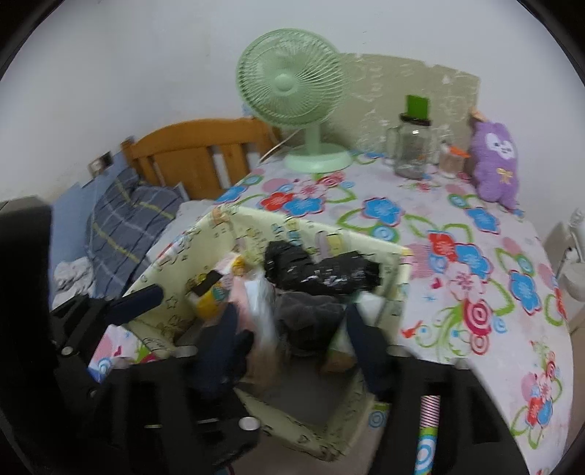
The distance from the camera to the spot at pixel (246, 188) comes out to 46.8 centimetres.
The spot at pixel (134, 163) has a depth from the camera of 97.0 centimetres.
The spot at pixel (337, 249) is at a depth of 18.8 centimetres.
Relative to the camera, the spot at pixel (339, 365) sits at a depth of 14.1 centimetres.
